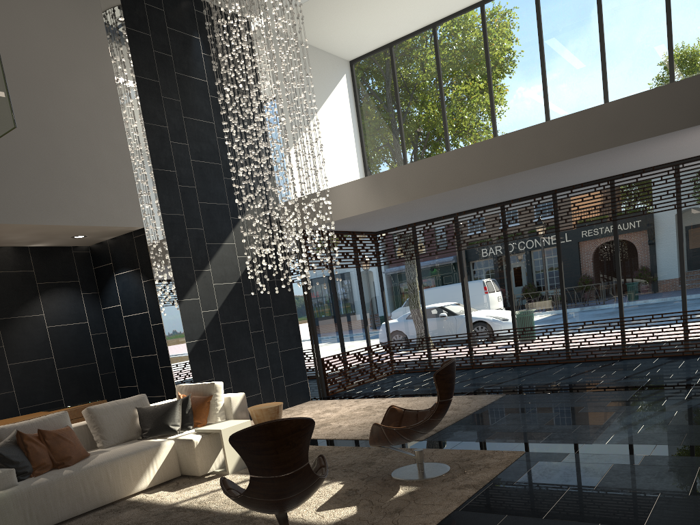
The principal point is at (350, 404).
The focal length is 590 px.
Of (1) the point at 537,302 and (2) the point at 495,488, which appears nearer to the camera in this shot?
(2) the point at 495,488

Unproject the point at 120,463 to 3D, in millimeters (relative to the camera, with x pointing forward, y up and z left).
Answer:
(5379, -545, 2093)

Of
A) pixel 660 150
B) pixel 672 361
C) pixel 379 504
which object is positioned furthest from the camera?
pixel 672 361

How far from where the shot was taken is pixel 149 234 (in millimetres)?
7458

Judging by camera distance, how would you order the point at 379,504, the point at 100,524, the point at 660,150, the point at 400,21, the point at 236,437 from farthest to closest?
the point at 400,21 > the point at 660,150 > the point at 100,524 > the point at 379,504 > the point at 236,437

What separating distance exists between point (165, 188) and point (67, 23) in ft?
6.46

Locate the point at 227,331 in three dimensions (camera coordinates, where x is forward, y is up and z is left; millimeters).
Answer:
(8476, 1048, 1755)

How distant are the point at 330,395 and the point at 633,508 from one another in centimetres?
694

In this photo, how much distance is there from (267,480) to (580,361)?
788cm

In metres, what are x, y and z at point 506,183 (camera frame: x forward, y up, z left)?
(8.14, 3.05, -2.16)

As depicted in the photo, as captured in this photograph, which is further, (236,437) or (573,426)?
(573,426)

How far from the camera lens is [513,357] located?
10350 mm

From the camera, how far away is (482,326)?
10.6 meters

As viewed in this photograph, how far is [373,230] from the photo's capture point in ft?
36.7

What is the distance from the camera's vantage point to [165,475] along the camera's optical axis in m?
5.76

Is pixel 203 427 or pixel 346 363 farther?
pixel 346 363

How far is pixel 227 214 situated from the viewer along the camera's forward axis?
8522 millimetres

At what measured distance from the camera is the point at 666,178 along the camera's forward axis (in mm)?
8531

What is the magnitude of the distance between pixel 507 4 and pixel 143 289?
7.21 m

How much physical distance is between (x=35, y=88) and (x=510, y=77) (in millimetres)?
6966

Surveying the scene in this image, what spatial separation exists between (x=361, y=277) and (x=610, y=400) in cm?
573

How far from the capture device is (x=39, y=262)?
763cm

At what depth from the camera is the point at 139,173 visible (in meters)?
7.36
